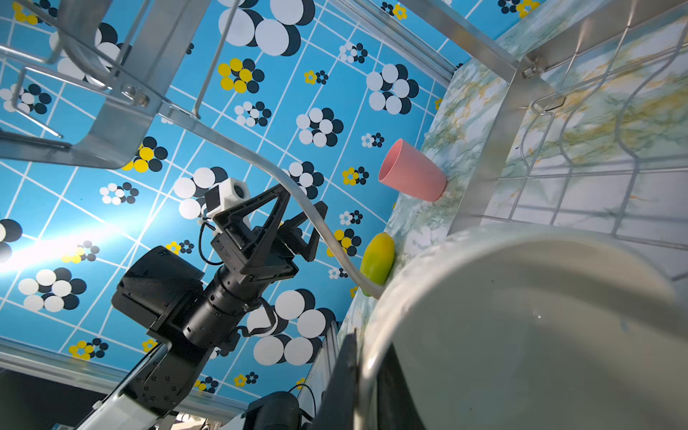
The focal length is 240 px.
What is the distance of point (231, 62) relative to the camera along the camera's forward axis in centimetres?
58.0

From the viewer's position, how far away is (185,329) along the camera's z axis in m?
0.280

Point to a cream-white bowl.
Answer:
(522, 335)

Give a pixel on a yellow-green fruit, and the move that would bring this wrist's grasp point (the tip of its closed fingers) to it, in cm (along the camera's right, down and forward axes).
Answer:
[378,257], offset (4.3, 3.3, 37.2)

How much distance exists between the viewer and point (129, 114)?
0.551ft

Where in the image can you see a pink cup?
(412, 172)

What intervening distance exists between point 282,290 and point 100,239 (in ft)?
1.438

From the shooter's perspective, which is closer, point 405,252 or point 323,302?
point 405,252

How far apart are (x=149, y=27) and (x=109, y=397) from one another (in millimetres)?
370

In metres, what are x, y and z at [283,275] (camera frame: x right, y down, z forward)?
(-0.095, 0.078, 0.310)

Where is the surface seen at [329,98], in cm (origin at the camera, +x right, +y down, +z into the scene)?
(-7.2, -27.6, 63.4)

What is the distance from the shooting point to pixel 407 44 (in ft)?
2.080

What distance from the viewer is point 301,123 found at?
24.70 inches

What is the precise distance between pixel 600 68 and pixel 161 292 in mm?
516

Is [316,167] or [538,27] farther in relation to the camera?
[316,167]

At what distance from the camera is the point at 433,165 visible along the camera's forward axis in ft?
1.370

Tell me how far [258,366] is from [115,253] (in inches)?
17.67

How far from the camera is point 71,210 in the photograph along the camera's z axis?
1.810 ft

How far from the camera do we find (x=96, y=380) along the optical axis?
574 mm

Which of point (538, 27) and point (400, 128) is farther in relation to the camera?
point (400, 128)
